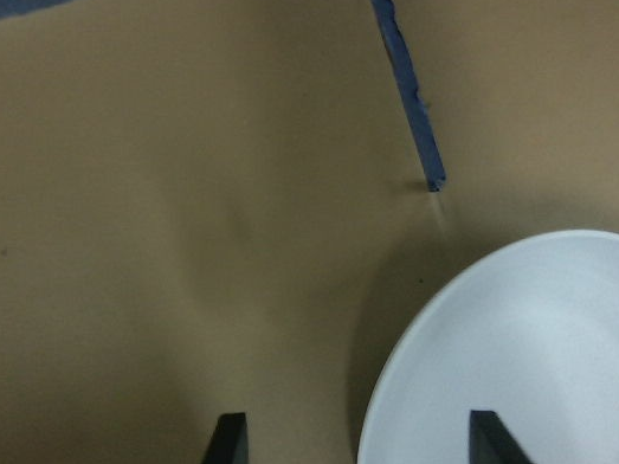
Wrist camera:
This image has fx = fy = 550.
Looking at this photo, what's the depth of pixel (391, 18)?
I'd say 24.3 cm.

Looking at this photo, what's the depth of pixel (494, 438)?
I'd say 12.9 cm.

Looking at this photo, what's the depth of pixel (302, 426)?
I'd say 24.5 cm.

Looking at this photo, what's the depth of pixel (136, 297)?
I'd say 22.5 cm.

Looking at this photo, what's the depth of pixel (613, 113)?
I'd say 27.3 cm.

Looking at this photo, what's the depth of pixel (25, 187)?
I'd say 21.3 cm.

